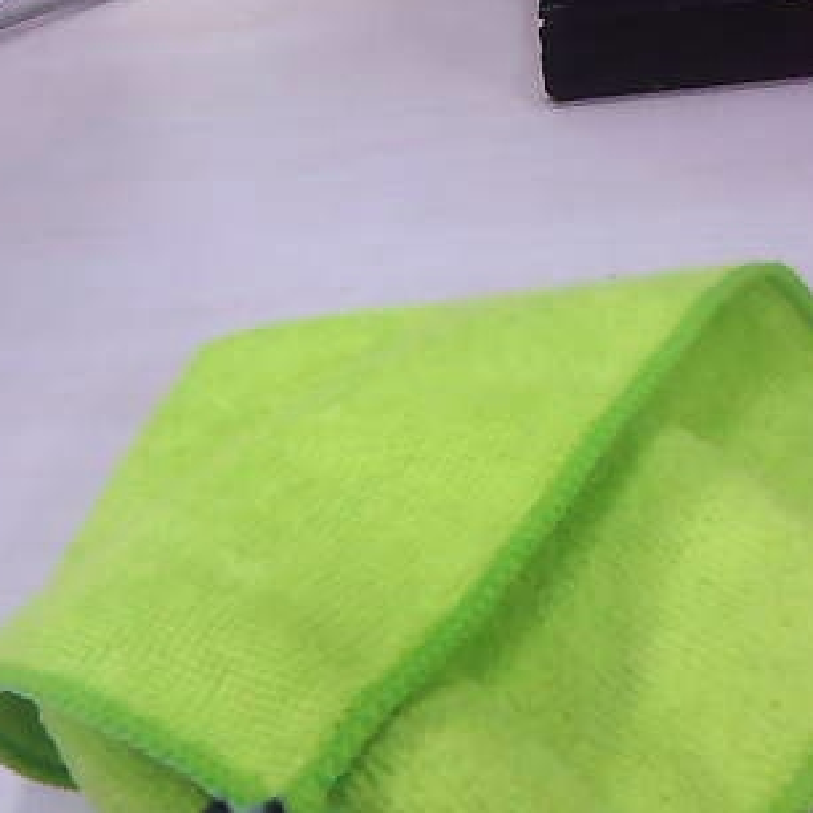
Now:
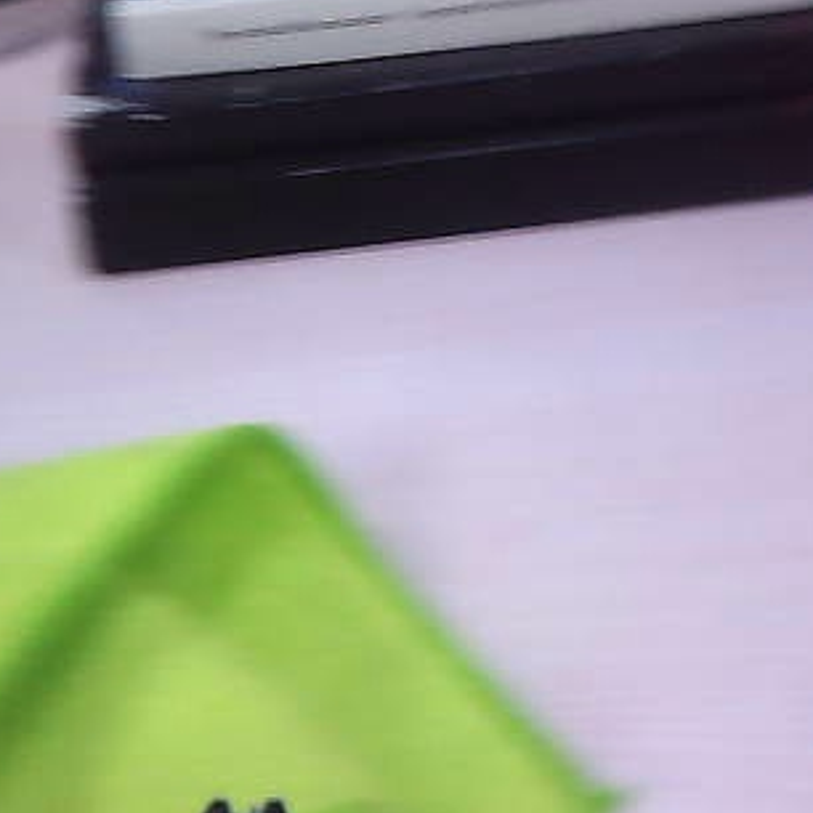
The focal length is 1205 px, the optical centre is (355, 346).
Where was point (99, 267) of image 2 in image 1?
[562, 92]
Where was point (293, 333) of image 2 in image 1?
[774, 167]
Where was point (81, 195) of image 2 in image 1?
[548, 16]
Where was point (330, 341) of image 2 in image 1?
out of view
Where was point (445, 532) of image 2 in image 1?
out of view
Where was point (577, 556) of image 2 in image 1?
out of view
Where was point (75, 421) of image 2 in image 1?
[551, 248]
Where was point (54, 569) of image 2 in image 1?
[603, 395]
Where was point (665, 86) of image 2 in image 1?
out of view
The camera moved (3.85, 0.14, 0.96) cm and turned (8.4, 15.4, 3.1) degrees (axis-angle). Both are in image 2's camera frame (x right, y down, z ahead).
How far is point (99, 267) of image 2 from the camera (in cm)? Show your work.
Match in image 1: (562, 92)
Lens distortion: small
With the camera's turn undone = (562, 92) rotated by (-8.4, -15.4, -3.1) degrees = (226, 273)
Disparity in x = 226 - 99 = 127 px
Pixels from centre = 226 - 355 = -129 px
Depth = (focal length × move right - pixels from centre × move ahead) / disparity = (1205 × 3.85 - (-129) × 0.96) / 127 = (4639.25 - (-123.84)) / 127 = 4763.09 / 127 = 37.5 cm
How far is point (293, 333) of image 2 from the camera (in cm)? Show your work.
Match in image 1: (774, 167)
Lens distortion: small
With the camera's turn undone = (774, 167) rotated by (-8.4, -15.4, -3.1) degrees = (427, 338)
Disparity in x = 427 - 293 = 134 px
Pixels from centre = 427 - 355 = 72 px
Depth = (focal length × move right - pixels from centre × move ahead) / disparity = (1205 × 3.85 - 72 × 0.96) / 134 = (4639.25 - 69.12) / 134 = 4570.13 / 134 = 34.1 cm
